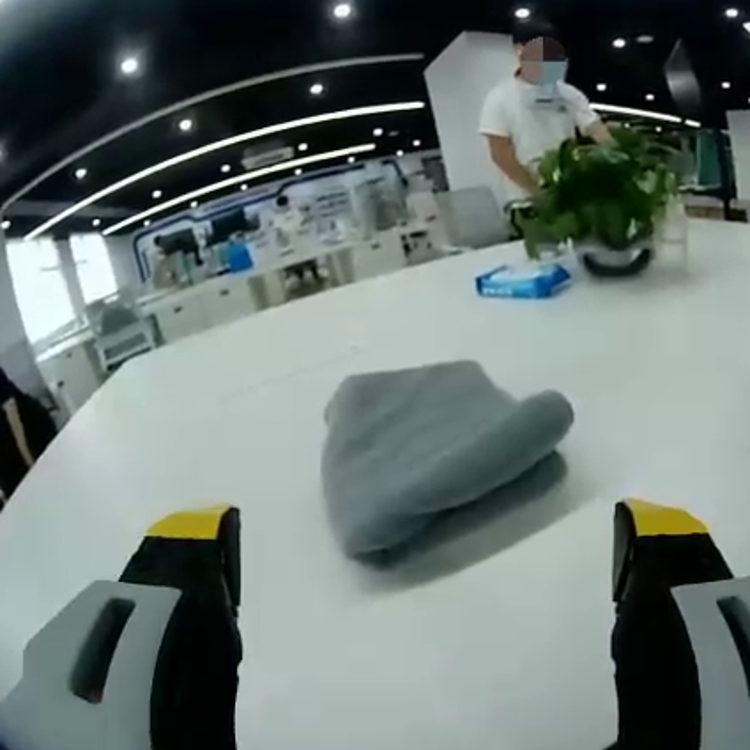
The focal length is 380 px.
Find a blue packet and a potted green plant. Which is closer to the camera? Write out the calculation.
Blue packet: at (520, 280), depth ~ 67.3 cm
Potted green plant: at (604, 202), depth ~ 58.5 cm
Compare the depths: 58.5 < 67.3
Closer: potted green plant
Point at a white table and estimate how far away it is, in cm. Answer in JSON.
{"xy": [671, 363], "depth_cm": 35.5}
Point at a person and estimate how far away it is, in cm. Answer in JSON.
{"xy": [538, 107], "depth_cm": 134.5}
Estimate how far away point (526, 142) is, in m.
1.42
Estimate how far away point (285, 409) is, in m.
0.45
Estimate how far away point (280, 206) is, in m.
5.17
